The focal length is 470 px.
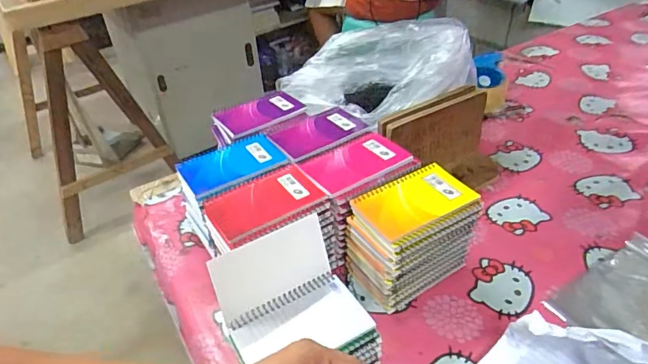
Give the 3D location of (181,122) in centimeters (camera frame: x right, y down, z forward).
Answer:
(-60.5, -25.2, 197.9)

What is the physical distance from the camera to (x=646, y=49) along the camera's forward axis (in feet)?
3.47

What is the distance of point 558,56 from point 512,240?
2.073 ft

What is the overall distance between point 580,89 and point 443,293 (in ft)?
1.97

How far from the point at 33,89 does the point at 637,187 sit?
226.8 cm

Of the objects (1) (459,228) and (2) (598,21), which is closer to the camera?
(1) (459,228)

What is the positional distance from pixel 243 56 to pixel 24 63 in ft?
3.41

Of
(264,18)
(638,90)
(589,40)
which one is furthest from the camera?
(264,18)

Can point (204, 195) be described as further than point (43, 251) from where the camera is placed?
No

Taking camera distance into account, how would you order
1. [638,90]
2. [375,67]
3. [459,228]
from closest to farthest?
[459,228] → [375,67] → [638,90]

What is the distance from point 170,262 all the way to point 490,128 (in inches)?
23.68

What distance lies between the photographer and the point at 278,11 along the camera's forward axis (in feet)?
6.57

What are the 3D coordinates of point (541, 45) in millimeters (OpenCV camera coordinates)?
(521, -328, 1119)

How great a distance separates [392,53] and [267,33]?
140.8 centimetres

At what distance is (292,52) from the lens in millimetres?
2134

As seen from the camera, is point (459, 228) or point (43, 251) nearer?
point (459, 228)

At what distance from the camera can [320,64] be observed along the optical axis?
2.558 ft

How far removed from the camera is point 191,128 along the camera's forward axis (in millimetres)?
2003

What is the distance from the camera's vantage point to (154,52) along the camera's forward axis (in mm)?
1797

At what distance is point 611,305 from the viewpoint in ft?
1.81

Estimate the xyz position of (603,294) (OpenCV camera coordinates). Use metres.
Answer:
(0.335, 0.134, 0.560)

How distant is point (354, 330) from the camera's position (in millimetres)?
474

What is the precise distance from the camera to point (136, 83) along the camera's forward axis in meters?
1.89
